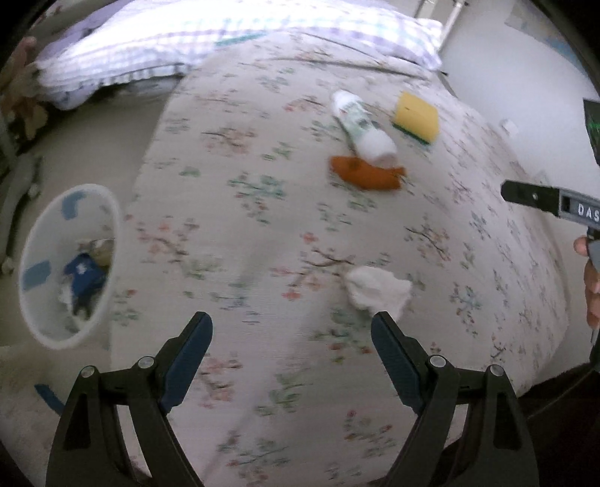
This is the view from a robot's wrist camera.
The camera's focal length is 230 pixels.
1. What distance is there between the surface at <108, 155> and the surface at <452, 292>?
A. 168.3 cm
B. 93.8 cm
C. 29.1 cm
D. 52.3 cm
B
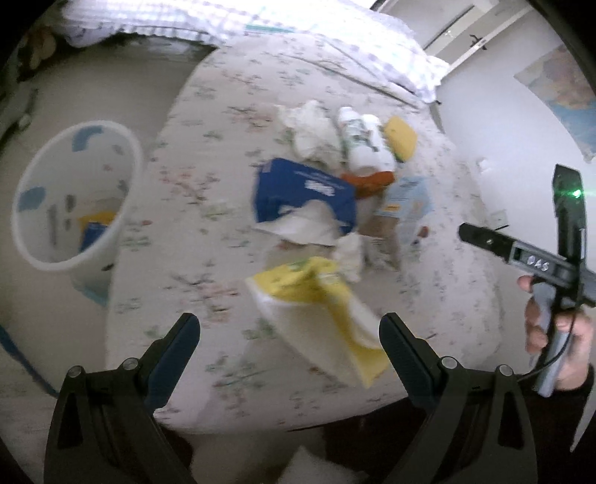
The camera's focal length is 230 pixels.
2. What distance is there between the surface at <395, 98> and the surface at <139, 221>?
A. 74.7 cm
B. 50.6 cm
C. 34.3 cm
B
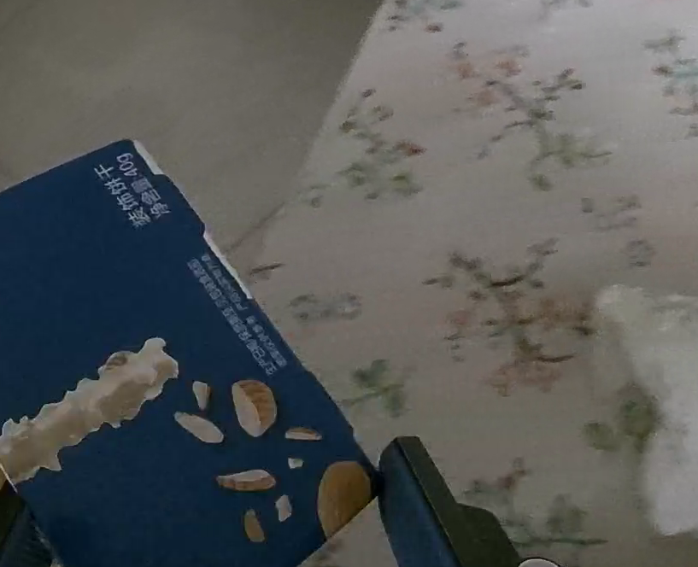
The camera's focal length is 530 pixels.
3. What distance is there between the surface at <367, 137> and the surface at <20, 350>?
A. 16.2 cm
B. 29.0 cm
A
